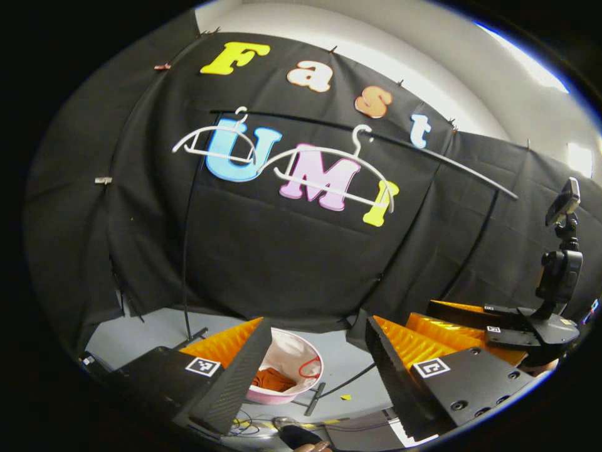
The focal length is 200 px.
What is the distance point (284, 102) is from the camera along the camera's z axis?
2.535 feet

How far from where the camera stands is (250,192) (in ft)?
2.871

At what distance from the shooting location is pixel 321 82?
30.01 inches

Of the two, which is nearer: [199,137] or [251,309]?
[199,137]

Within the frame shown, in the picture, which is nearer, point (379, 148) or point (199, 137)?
point (199, 137)

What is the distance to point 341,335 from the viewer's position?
1.137 m

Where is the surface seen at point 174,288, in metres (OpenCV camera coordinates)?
(-0.816, 0.440, 1.038)

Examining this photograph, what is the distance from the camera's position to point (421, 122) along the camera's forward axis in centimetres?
86.6

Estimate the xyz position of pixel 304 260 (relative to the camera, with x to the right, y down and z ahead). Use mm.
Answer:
(16, 202, 1030)

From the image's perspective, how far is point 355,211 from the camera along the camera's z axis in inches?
38.88

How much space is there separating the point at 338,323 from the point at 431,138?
1485mm

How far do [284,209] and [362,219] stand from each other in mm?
399

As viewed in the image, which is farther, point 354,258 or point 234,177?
point 354,258

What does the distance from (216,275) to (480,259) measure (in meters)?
1.391

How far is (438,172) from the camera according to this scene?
903mm

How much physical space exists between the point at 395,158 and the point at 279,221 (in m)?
0.699

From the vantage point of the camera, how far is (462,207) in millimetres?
773

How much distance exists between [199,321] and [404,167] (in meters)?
1.581

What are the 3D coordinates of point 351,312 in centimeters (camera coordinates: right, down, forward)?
(33.1, 66.4, 121.0)

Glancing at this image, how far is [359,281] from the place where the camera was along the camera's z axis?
3.661 feet

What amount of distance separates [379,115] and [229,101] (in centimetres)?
75.6
